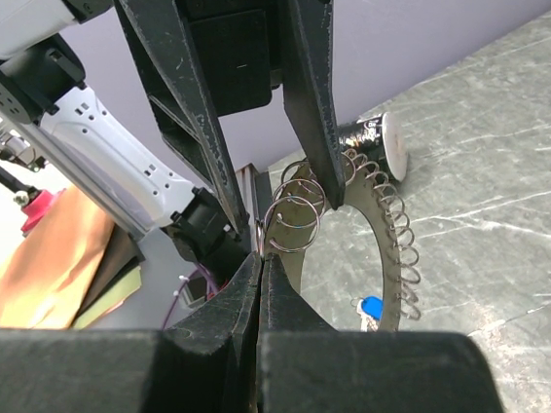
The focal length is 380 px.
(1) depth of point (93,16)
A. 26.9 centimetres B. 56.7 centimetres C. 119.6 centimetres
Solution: A. 26.9 centimetres
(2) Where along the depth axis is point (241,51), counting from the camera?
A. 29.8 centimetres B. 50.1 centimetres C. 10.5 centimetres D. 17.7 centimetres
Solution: D. 17.7 centimetres
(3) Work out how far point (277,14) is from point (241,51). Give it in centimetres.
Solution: 2.3 centimetres
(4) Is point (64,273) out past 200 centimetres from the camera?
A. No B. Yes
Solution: A. No
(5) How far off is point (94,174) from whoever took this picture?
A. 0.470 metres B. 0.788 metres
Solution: B. 0.788 metres
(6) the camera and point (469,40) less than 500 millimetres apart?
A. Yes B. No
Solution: B. No
